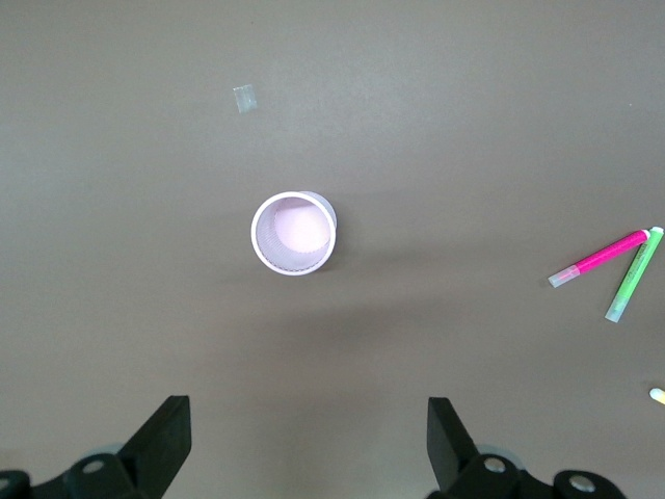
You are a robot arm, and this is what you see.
Query: From this vantage point, how far off is the spot at pixel (284, 467)? A rough figure will do. Spell it out.
Result: Sixty centimetres.
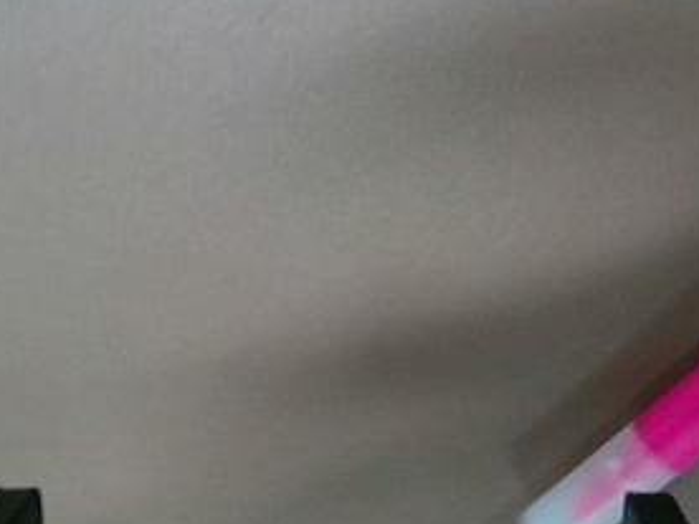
Query: From this vantage point, how far off is the spot at pixel (604, 272)? A rough figure will do. Spell it out.
Result: Twenty-two centimetres.
